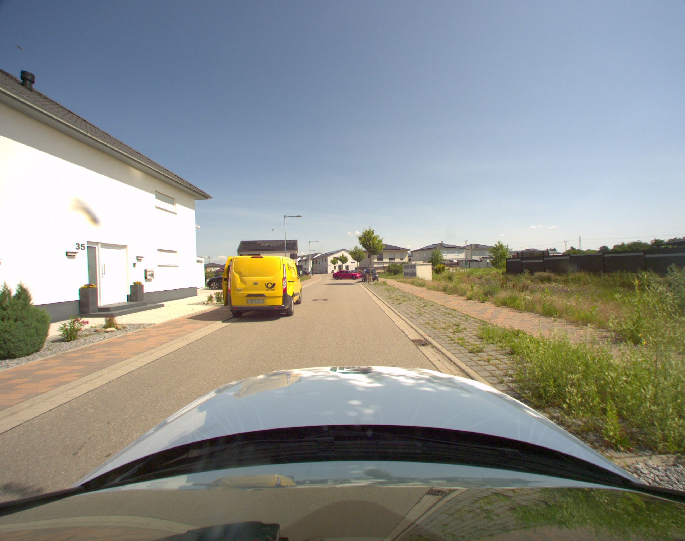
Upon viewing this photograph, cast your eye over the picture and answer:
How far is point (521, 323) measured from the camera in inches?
246

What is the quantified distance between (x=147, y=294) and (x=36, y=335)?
22.1 feet

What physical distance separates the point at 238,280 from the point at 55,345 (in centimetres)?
392

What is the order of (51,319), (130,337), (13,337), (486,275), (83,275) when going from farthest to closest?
(486,275)
(83,275)
(130,337)
(51,319)
(13,337)

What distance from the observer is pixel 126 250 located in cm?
1011

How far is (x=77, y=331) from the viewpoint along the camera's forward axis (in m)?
5.88

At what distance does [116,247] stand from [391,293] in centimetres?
1253

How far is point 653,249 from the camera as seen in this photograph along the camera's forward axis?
1954 cm

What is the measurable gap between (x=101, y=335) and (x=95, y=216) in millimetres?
5062

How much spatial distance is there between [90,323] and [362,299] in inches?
382

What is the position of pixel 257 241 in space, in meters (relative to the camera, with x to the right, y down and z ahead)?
(-22.48, -6.94, 64.44)

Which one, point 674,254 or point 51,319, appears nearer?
point 51,319

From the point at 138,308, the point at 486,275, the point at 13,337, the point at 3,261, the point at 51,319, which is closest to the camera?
the point at 13,337

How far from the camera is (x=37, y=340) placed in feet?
16.1

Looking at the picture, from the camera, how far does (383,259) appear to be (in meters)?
65.7

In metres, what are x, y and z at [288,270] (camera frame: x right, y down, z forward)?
(-1.92, 0.04, 8.40)

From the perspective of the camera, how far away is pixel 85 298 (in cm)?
818

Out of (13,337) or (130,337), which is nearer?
(13,337)

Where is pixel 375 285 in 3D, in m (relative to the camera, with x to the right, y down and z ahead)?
(2.38, 1.39, 21.41)

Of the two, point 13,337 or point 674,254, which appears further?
point 674,254

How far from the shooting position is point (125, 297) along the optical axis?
10.0 m

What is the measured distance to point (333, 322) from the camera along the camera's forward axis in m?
7.44

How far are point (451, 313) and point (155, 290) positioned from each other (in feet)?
40.6
